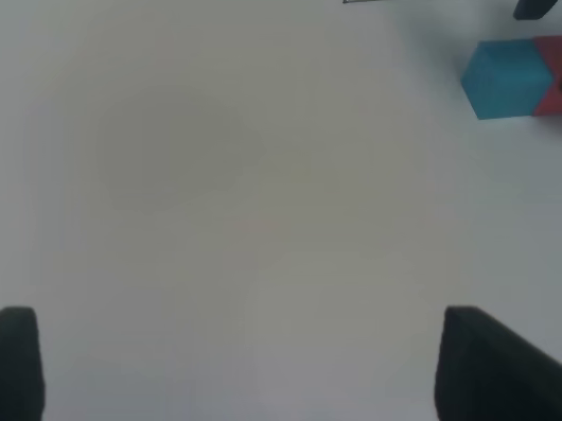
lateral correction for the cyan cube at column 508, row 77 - Right
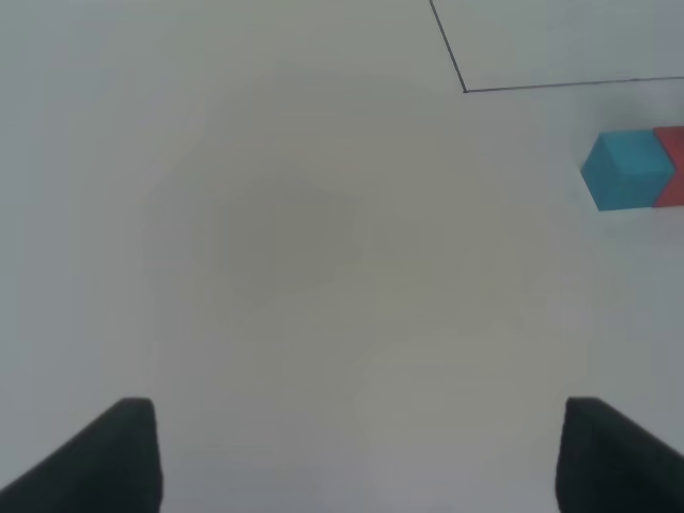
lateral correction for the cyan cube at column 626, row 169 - Right
